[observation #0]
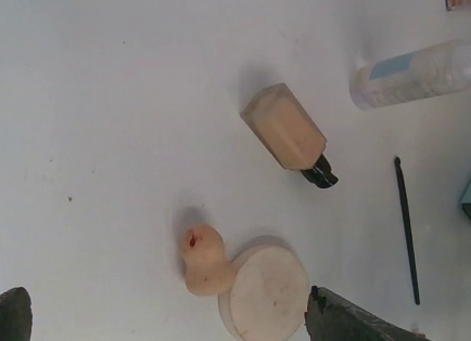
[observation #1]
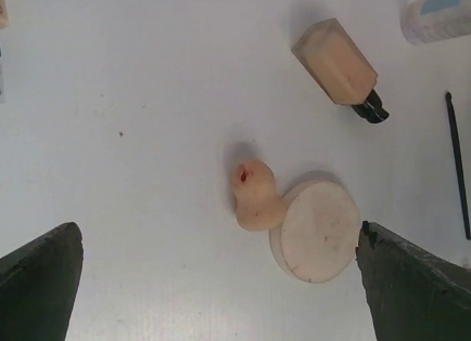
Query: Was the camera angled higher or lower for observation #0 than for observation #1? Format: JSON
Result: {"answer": "higher"}
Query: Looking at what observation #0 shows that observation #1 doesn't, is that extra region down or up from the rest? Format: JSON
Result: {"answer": "up"}
